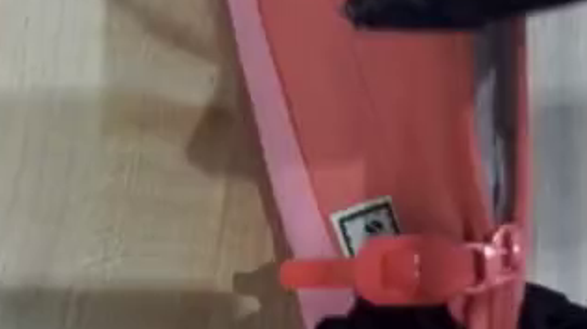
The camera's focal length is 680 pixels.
Estimate, in the real 3D scene, the distance from the surface at (251, 175) to the surface at (476, 153). I need it in centimetres. Answer in JSON.
Answer:
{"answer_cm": 9.6}
closer to camera: the surface at (584, 300) or the surface at (459, 162)? Answer in JSON.
Answer:
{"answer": "surface at (459, 162)"}
Give me the range from the camera to the surface at (476, 153). I need it in centimetres. Answer in JSON.
Answer:
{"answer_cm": 17.8}
What's the range from the camera to the surface at (0, 257)? I need it in centimetres. Answer in JSON.
Answer:
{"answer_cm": 21.2}
